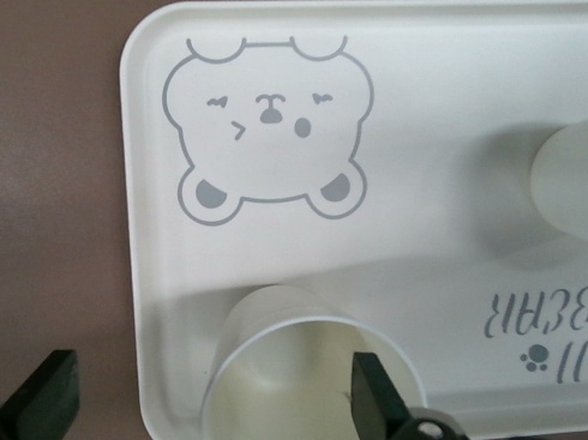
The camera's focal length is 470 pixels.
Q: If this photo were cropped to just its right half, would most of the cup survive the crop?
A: Yes
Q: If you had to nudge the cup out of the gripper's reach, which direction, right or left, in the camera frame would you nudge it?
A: Right
